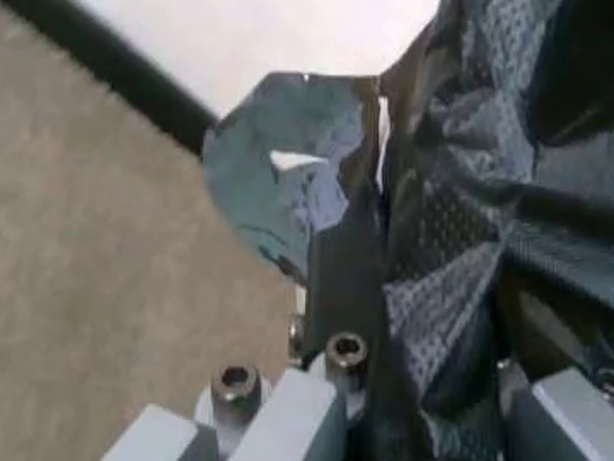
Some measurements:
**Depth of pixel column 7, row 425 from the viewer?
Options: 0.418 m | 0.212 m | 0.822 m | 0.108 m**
0.418 m

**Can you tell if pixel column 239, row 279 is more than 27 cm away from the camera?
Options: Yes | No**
Yes

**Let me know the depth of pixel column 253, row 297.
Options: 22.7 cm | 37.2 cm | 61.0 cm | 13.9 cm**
61.0 cm

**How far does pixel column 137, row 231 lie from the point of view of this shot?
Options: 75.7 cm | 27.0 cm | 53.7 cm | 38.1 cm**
53.7 cm

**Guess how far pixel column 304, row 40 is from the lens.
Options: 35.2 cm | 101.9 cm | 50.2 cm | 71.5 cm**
50.2 cm

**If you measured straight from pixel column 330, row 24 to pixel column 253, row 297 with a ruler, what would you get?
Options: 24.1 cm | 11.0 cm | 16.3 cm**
24.1 cm

